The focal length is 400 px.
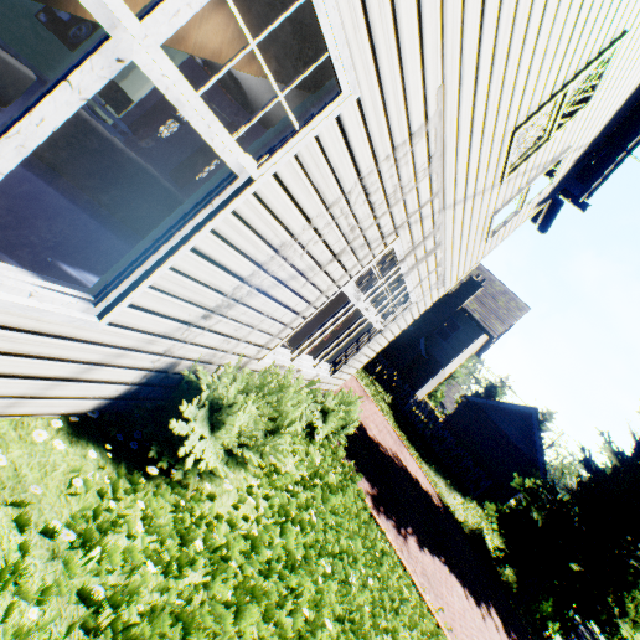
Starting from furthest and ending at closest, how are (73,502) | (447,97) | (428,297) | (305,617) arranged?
1. (428,297)
2. (305,617)
3. (447,97)
4. (73,502)

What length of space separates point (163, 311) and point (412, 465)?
15.4 meters

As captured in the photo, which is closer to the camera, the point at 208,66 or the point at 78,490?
the point at 78,490

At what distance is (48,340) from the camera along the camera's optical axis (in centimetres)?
226

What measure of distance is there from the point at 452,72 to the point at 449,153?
943 mm

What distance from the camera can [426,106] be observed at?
272 cm

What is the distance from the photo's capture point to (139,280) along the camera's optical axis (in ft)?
7.72

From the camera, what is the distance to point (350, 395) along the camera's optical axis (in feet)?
26.6

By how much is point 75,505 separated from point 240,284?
1669 mm

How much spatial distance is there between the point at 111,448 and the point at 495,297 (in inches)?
1108

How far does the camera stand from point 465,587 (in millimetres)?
11151

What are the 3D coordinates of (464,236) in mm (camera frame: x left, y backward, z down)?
(-2184, -5801, -1271)

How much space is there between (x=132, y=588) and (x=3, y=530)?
721 mm

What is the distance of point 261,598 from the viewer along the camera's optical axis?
292 centimetres

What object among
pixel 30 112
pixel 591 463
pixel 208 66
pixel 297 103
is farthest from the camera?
pixel 591 463

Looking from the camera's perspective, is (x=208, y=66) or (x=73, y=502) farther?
(x=208, y=66)

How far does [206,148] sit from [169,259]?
28.7ft

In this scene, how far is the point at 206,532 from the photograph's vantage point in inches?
124

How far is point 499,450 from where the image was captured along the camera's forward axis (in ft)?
74.9

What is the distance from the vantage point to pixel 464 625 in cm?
889

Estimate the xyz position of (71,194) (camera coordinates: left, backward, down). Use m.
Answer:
(3.62, -5.87, -1.86)

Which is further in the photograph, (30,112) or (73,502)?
(73,502)

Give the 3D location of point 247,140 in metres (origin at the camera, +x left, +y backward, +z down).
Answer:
(1.83, -9.92, -4.59)
